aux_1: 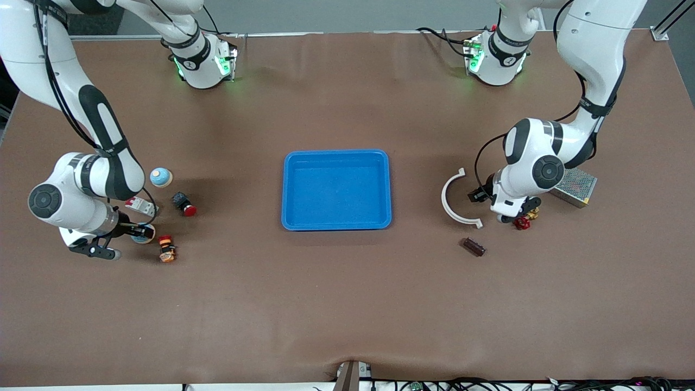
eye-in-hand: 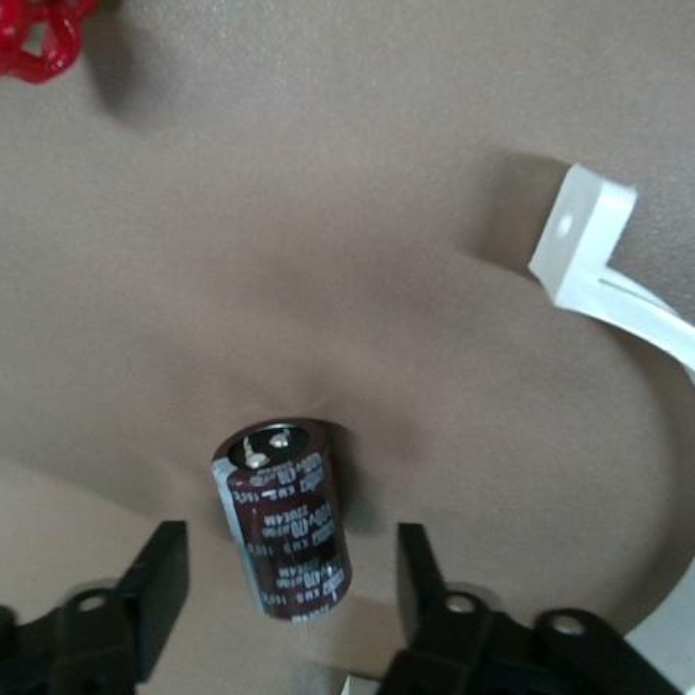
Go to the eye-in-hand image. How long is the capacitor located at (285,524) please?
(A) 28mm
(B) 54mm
(B) 54mm
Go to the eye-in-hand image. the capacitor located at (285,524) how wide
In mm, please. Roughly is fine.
28mm.
